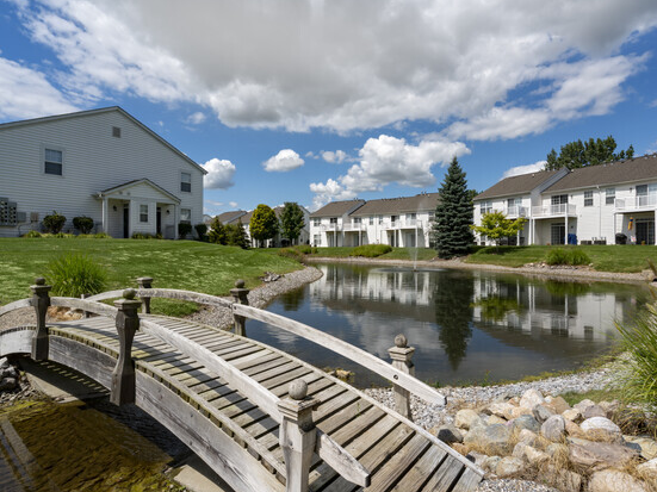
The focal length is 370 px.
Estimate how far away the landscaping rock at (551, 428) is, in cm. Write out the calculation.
Edge pixels: (553, 414), (553, 442)
Physical size ~ 32.9 cm
Apparent size = 442 - 414 = 28 px
Depth = focal length * physical size / apparent size = 370 * 32.9 / 28 = 434.8 cm
